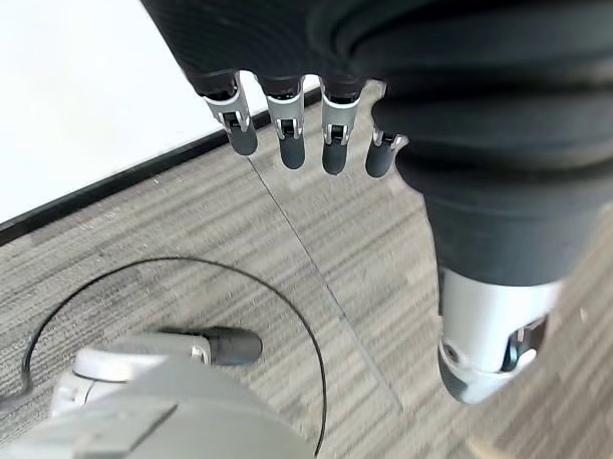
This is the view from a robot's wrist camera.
The 3D distance between the surface at (486, 99) and the surface at (47, 13) comes to 465 mm.
The image puts the surface at (486, 99) at a depth of 48 mm.
The image puts the surface at (86, 33) at a depth of 374 mm.
Checking the surface at (47, 13) against the surface at (132, 216), the one with less depth is the surface at (47, 13).
From the camera, the surface at (370, 220) is more distant than the surface at (430, 187) by 642 mm.
The z-distance from the camera to the surface at (419, 135) is 60 mm.
